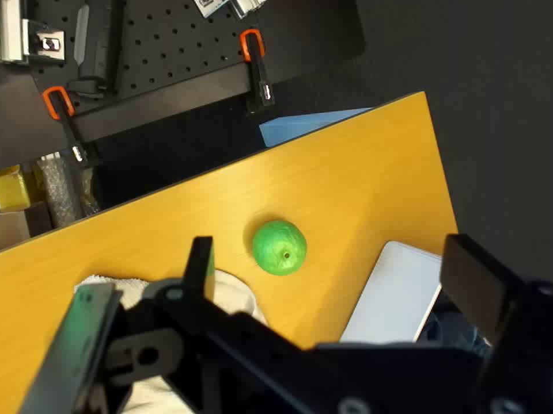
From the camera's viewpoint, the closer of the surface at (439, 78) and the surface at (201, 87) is the surface at (201, 87).
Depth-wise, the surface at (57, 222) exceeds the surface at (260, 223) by 1.1 ft.
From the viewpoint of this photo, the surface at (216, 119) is 4.5 ft away.
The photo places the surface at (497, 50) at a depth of 5.4 ft.
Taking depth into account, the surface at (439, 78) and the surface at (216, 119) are 2.8 ft apart.
